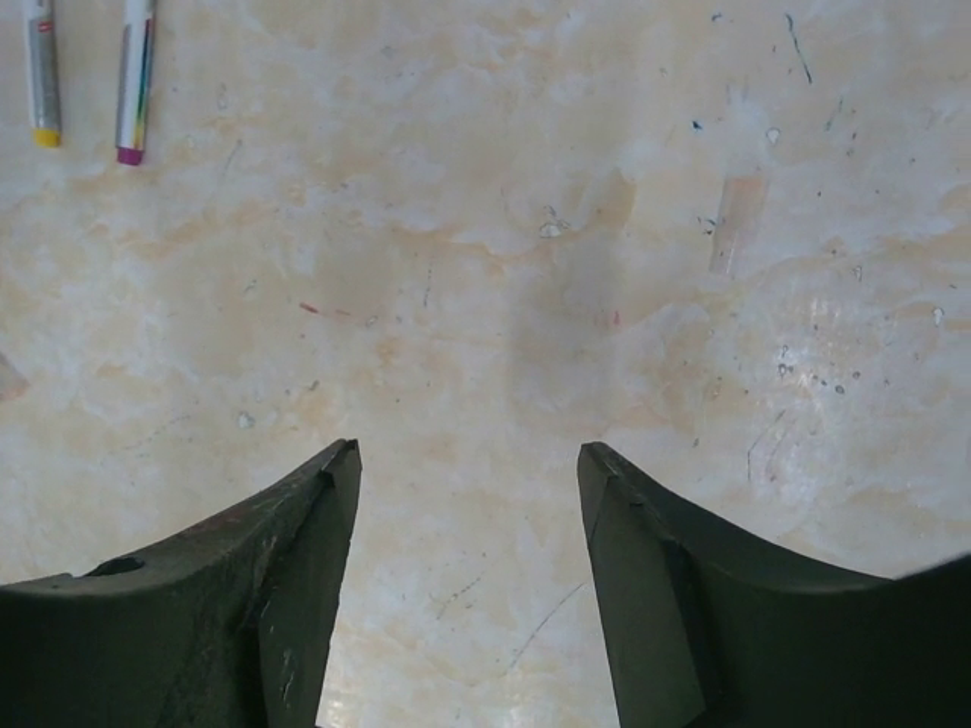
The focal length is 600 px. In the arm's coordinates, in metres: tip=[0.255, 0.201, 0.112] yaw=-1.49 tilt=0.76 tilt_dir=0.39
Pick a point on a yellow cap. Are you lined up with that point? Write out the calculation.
Yellow cap: at (46, 137)
Going straight down, the gripper lands at: (540, 382)
Error right in the image: about -0.232 m
Error up in the image: about 0.106 m
Image right, in the arm's axes = (cos(yaw), sin(yaw)) = (cos(-1.49), sin(-1.49)) = (0.081, -0.997)
Image up, in the arm's axes = (-sin(yaw), cos(yaw)) = (0.997, 0.081)
Move = error right * image right + error up * image up = -0.232 * (0.081, -0.997) + 0.106 * (0.997, 0.081) = (0.087, 0.240) m
New position = tip + move = (0.255, 0.201) + (0.087, 0.240) = (0.342, 0.441) m
Distance to move = sqrt(0.087^2 + 0.240^2) = 0.255 m
Lined up (within 0.02 m)? 0.255 >= 0.02, so no
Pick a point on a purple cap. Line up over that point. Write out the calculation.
Purple cap: at (129, 158)
Going straight down, the gripper lands at: (540, 382)
Error right in the image: about -0.187 m
Error up in the image: about 0.094 m
Image right, in the arm's axes = (cos(yaw), sin(yaw)) = (cos(-1.49), sin(-1.49)) = (0.081, -0.997)
Image up, in the arm's axes = (-sin(yaw), cos(yaw)) = (0.997, 0.081)
Move = error right * image right + error up * image up = -0.187 * (0.081, -0.997) + 0.094 * (0.997, 0.081) = (0.079, 0.194) m
New position = tip + move = (0.255, 0.201) + (0.079, 0.194) = (0.334, 0.395) m
Distance to move = sqrt(0.079^2 + 0.194^2) = 0.209 m
Lined up before the move (within 0.02 m)? 0.209 >= 0.02, so no
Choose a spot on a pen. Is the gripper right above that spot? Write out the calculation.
Pen: at (137, 64)
Going straight down, the gripper lands at: (540, 382)
Error right in the image: about -0.176 m
Error up in the image: about 0.133 m
Image right, in the arm's axes = (cos(yaw), sin(yaw)) = (cos(-1.49), sin(-1.49)) = (0.081, -0.997)
Image up, in the arm's axes = (-sin(yaw), cos(yaw)) = (0.997, 0.081)
Move = error right * image right + error up * image up = -0.176 * (0.081, -0.997) + 0.133 * (0.997, 0.081) = (0.118, 0.186) m
New position = tip + move = (0.255, 0.201) + (0.118, 0.186) = (0.373, 0.387) m
Distance to move = sqrt(0.118^2 + 0.186^2) = 0.220 m
Lined up (within 0.02 m)? 0.220 >= 0.02, so no
